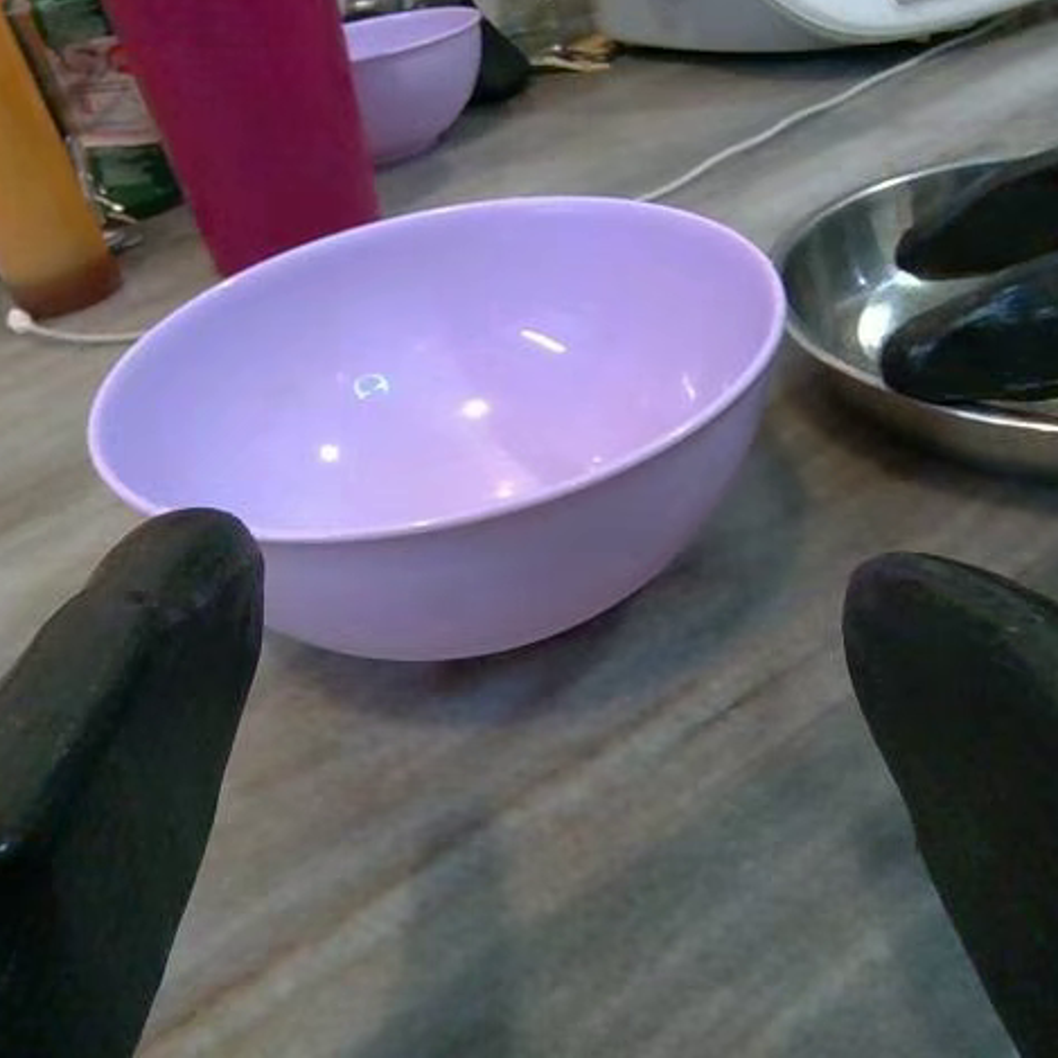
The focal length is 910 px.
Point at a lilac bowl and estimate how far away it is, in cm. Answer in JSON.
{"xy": [443, 402], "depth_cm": 25.5}
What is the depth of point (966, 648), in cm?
7.9
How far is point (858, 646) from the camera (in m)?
0.10
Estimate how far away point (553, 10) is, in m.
0.69
